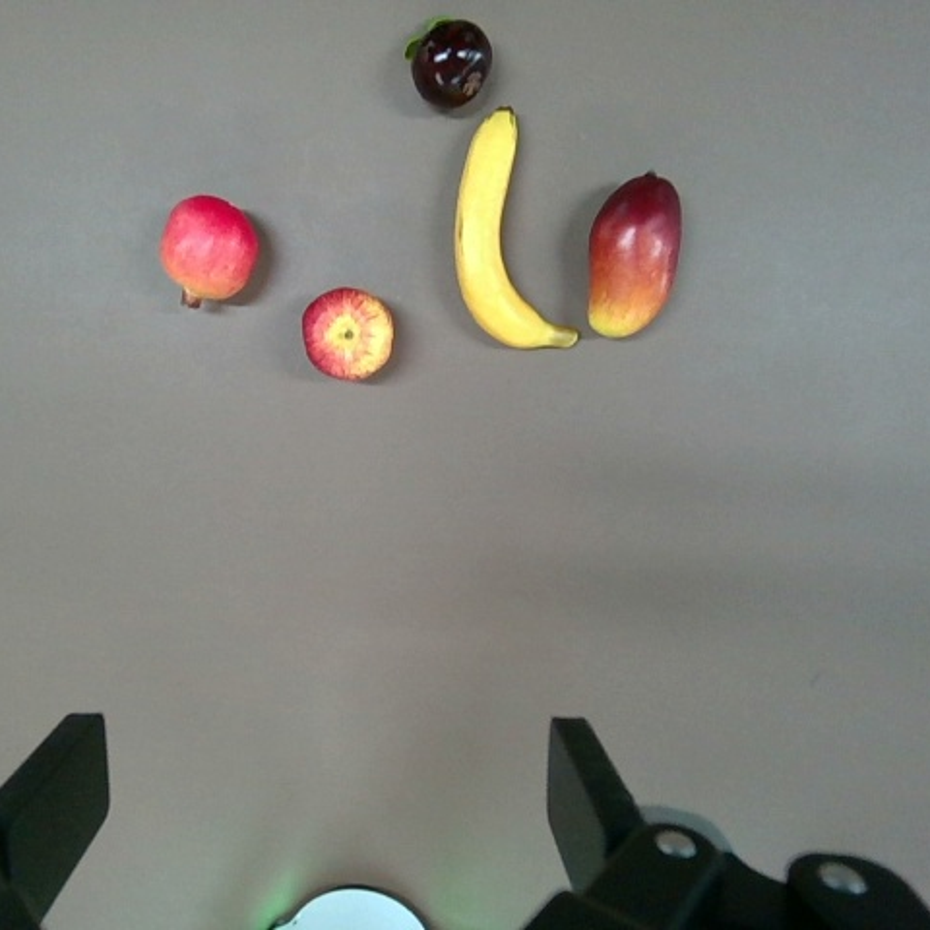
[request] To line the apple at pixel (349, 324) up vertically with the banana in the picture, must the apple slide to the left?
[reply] no
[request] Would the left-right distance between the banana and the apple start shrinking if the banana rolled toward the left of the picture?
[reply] yes
